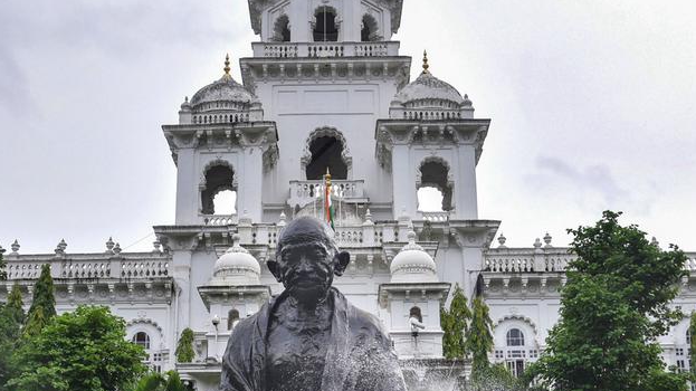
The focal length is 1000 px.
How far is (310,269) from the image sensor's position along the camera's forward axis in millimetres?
9694

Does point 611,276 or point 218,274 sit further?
point 218,274

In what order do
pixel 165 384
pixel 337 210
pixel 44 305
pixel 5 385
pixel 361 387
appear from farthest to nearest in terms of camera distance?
pixel 337 210, pixel 44 305, pixel 165 384, pixel 5 385, pixel 361 387

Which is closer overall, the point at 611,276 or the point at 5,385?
the point at 5,385

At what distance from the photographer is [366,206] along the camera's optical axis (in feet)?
152

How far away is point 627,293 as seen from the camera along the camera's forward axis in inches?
1201

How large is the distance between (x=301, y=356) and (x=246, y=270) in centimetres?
2856

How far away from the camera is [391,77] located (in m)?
49.3

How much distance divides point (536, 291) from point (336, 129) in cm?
1258

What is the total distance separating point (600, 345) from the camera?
2816cm

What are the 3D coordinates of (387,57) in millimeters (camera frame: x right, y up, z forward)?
(1879, 6641, 48830)

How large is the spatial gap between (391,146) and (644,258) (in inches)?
652

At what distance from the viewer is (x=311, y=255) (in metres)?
9.75

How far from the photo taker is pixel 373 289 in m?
40.6

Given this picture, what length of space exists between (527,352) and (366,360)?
113ft

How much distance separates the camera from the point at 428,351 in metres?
34.3

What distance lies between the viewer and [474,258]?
43458 millimetres

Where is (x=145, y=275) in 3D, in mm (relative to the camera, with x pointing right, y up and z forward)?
(-8961, -3537, 43821)

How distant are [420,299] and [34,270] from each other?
1829 cm

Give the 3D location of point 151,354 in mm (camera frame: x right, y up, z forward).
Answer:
(-8360, -6759, 41822)

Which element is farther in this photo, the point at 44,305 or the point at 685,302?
the point at 685,302

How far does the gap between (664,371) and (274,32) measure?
30828 mm

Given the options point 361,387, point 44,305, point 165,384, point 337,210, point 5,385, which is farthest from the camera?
point 337,210
